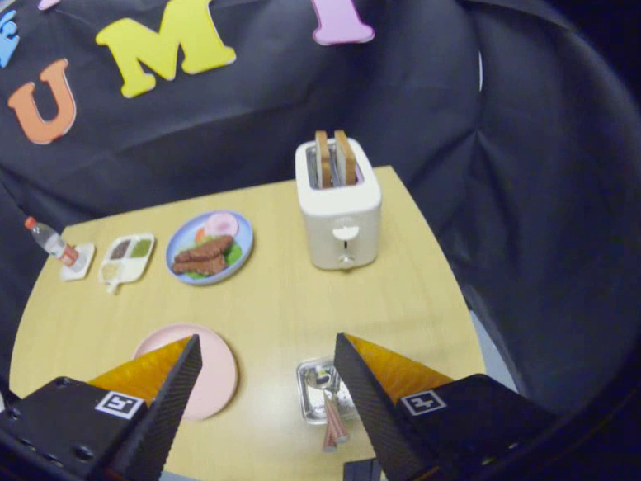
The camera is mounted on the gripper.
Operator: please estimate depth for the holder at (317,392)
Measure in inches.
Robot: Depth: 12.3 inches.
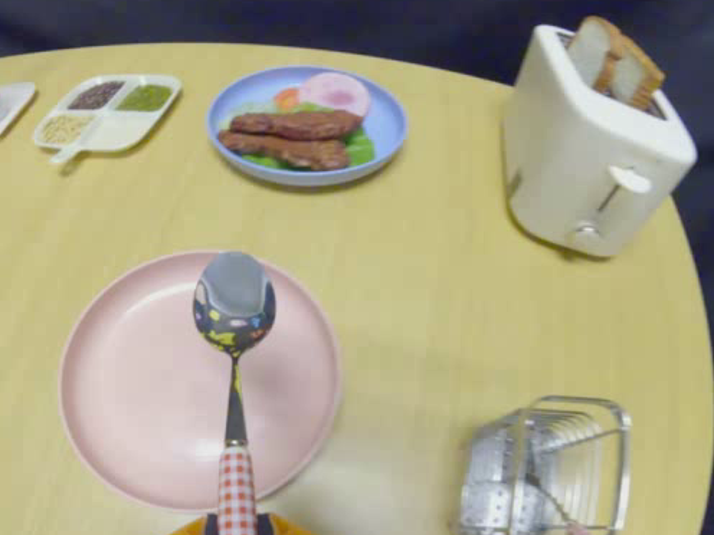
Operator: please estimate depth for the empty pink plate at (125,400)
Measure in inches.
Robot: Depth: 11.0 inches.
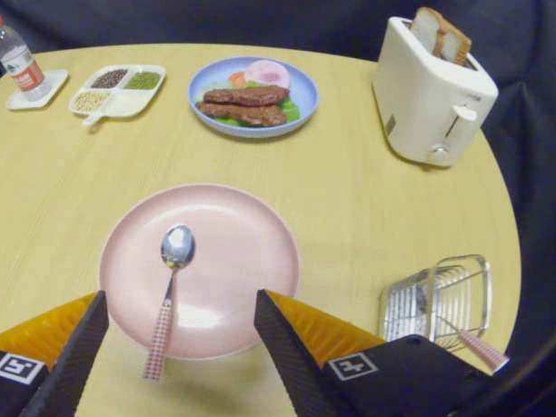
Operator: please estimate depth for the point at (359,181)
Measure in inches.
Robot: Depth: 15.0 inches.
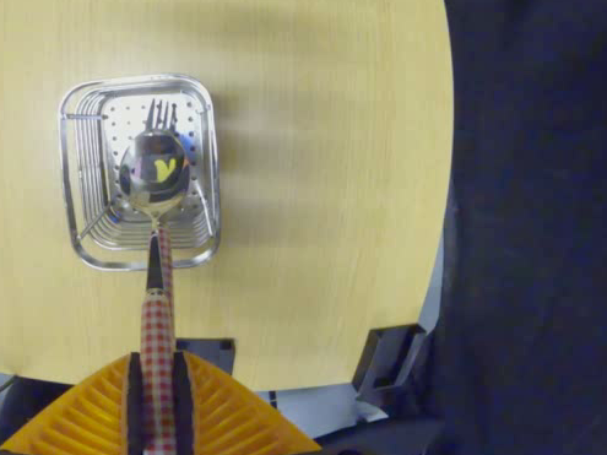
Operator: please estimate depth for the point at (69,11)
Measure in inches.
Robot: Depth: 8.1 inches.
